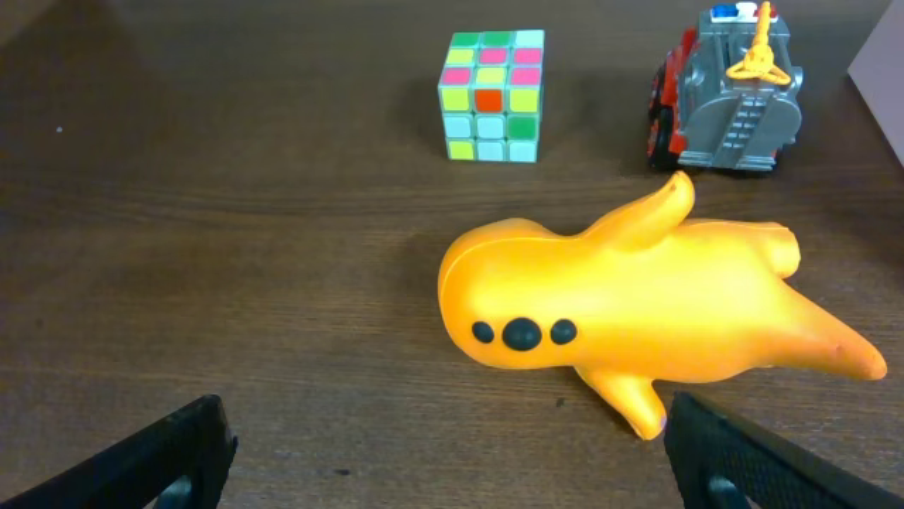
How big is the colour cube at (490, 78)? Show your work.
Physical size ≈ 7.6 cm
Opposite edges: (489, 159), (492, 31)
Size in pixels = √((492 - 489)² + (159 - 31)²) = 128 px
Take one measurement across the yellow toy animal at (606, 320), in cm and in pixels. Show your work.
Physical size ≈ 12.6 cm
Opposite edges: (470, 357), (793, 271)
Size in pixels = √((793 - 470)² + (357 - 271)²) = 334 px
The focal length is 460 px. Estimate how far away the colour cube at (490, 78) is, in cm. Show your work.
Distance from the camera = focal length × physical size / size in pixels = 460 × 7.6 / 128 = 27.3 cm
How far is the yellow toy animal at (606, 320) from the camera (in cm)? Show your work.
Distance from the camera = focal length × physical size / size in pixels = 460 × 12.6 / 334 = 17.4 cm
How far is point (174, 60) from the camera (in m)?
0.43
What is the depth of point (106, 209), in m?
0.32
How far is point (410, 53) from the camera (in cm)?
38.3
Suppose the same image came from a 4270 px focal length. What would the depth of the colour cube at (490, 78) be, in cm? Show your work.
Distance from the camera = focal length × physical size / size in pixels = 4270 × 7.6 / 128 = 253.5 cm
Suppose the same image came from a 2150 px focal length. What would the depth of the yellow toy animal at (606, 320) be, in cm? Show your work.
Distance from the camera = focal length × physical size / size in pixels = 2150 × 12.6 / 334 = 81.1 cm
